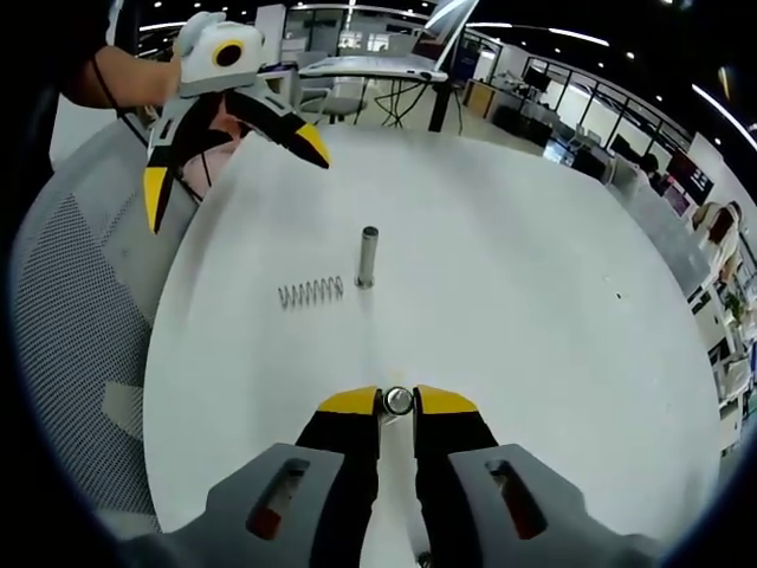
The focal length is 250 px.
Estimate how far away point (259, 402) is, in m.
0.14
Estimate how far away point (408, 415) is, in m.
0.15
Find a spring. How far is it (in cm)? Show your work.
Location: (309, 292)
Opposite edges: (279, 298), (342, 286)
Apparent span = sqrt((342 - 279)**2 + (298 - 286)**2) = 64 px
Real span ~ 5.4 cm
Distance = focal length * real span / apparent span = 250 * 5.4 / 64 = 21.1 cm
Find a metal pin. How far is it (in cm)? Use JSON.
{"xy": [363, 281], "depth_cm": 20.8}
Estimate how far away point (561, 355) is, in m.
0.20
